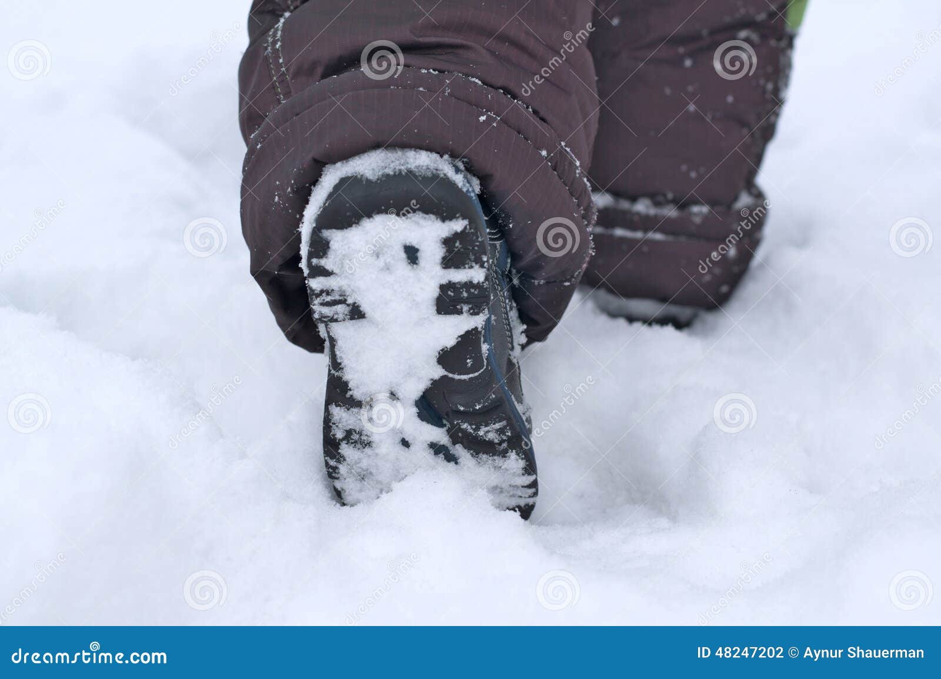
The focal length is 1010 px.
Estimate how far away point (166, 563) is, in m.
0.407
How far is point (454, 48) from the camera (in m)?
0.420
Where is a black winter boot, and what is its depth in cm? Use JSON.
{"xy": [415, 329], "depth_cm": 41.7}
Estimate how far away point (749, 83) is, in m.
0.559
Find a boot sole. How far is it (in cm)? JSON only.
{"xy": [461, 360], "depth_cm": 42.3}
